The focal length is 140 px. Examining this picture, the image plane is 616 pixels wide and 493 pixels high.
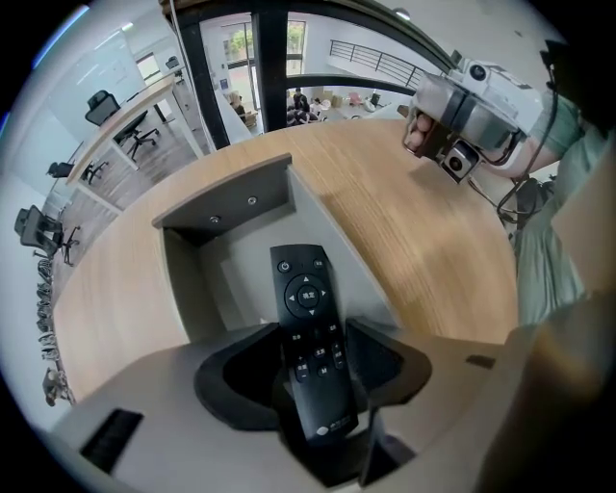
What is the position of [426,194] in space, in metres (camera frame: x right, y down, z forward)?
(0.208, -0.097, 0.210)

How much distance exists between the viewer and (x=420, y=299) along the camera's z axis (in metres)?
0.150

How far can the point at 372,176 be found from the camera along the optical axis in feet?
0.669

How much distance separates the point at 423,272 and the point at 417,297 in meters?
0.035

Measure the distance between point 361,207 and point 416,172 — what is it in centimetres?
17.4

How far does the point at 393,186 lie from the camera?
0.203 meters

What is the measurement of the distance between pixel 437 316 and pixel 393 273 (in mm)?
91

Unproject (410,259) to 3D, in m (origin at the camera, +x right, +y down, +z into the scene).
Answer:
(0.129, 0.013, 0.165)

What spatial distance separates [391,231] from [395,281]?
6.5 centimetres

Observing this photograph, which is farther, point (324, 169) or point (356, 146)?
point (356, 146)

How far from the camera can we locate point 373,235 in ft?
0.559

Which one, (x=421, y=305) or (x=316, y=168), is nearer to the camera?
(x=421, y=305)

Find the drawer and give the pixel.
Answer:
[226, 203]

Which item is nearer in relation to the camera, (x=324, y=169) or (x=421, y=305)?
(x=421, y=305)

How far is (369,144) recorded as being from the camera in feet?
0.768

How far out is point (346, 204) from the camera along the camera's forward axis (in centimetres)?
18.0

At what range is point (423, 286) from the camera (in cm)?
15.6

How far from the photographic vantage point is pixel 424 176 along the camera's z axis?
0.749 feet
